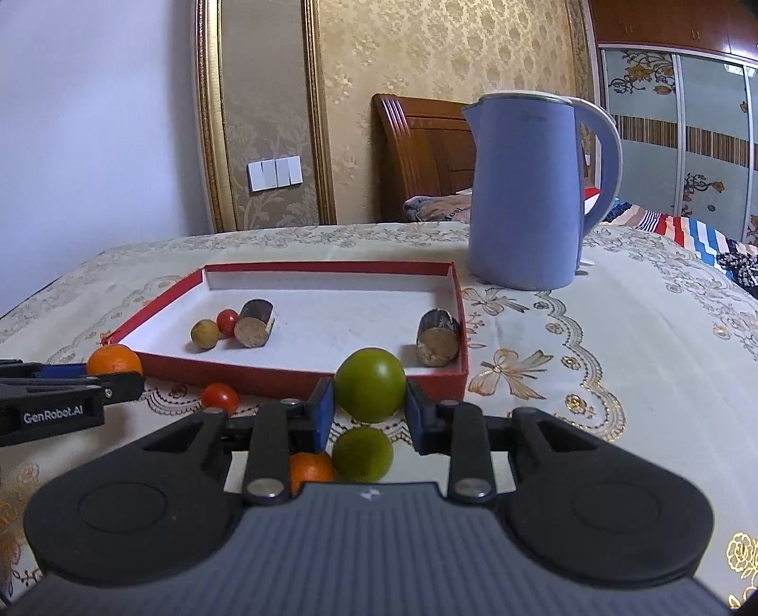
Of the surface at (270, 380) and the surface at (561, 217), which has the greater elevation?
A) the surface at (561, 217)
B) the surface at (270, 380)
A
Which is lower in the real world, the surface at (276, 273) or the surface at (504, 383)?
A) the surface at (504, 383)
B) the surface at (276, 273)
A
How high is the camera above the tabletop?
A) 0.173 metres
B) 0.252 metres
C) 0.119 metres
A
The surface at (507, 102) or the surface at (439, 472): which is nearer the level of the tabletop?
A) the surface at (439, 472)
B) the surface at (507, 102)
A
